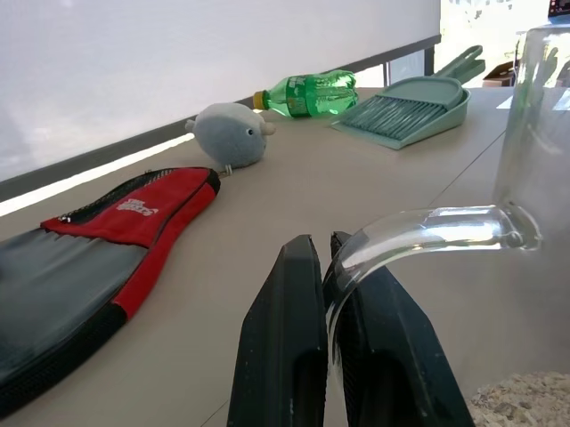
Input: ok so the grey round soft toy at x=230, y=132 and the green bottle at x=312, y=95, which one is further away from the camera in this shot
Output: The green bottle.
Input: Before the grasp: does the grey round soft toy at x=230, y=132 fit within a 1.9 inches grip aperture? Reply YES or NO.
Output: NO.
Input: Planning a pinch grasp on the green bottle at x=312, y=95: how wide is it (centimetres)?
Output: ~6.0 centimetres.
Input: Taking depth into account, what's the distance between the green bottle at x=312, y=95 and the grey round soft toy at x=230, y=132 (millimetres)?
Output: ~199 millimetres.
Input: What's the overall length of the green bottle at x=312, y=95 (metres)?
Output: ~0.163 metres.
